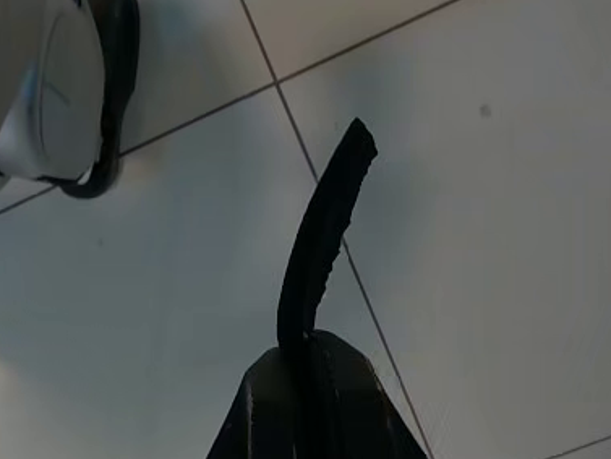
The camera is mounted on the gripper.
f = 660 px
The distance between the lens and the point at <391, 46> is 0.61 metres.
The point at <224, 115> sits 0.61 metres from the camera.
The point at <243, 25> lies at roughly 0.59 metres from the camera.
